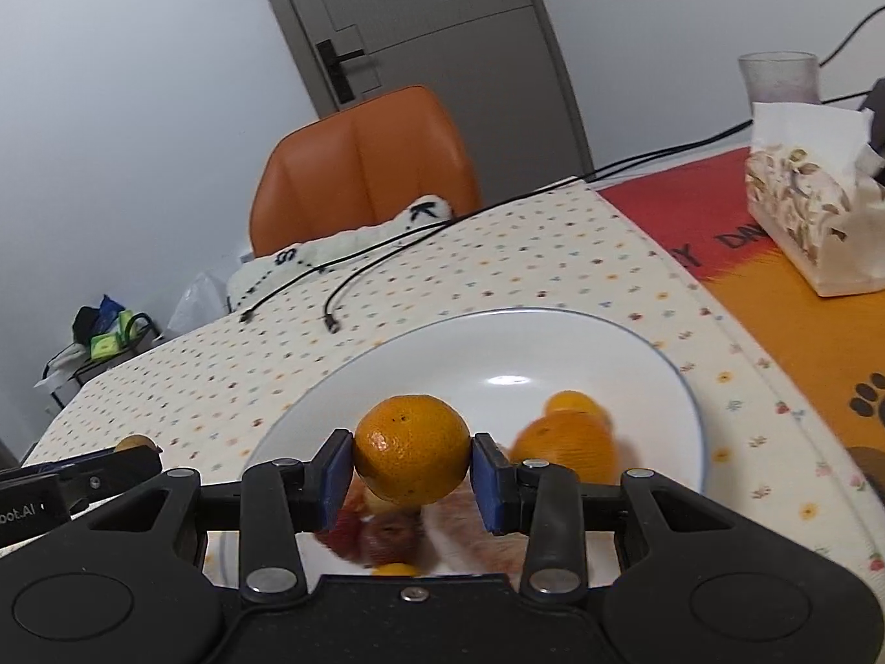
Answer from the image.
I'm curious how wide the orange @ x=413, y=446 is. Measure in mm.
That'd be about 32 mm.

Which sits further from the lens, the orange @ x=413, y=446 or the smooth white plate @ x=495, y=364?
The smooth white plate is further.

